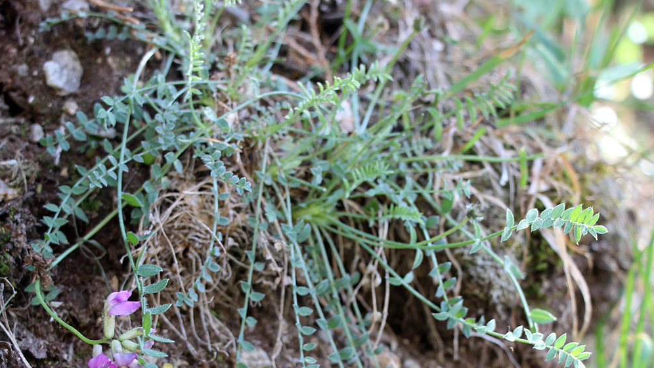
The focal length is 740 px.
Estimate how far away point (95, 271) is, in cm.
32.9
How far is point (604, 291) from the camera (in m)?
0.417
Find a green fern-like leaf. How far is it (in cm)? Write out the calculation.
Location: (557, 220)
Edges: (506, 222), (604, 226)
Size in the image = sqrt((604 - 506)^2 + (226 - 222)^2) = 98 px
True size ≈ 3.5 cm
Depth = focal length * true size / size in the image = 740 * 3.5 / 98 = 26.4 cm
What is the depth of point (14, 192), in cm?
31.7
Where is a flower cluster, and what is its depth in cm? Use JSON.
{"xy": [118, 343], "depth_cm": 27.7}
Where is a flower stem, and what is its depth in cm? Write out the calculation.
Location: (58, 318)
Edges: (35, 291), (100, 344)
Size in the image = sqrt((100 - 35)^2 + (344 - 291)^2) = 84 px
True size ≈ 3.3 cm
Depth = focal length * true size / size in the image = 740 * 3.3 / 84 = 29.1 cm
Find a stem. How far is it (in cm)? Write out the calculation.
Location: (86, 236)
Edges: (50, 266), (126, 203)
Size in the image = sqrt((126 - 50)^2 + (266 - 203)^2) = 99 px
True size ≈ 4.2 cm
Depth = focal length * true size / size in the image = 740 * 4.2 / 99 = 31.4 cm
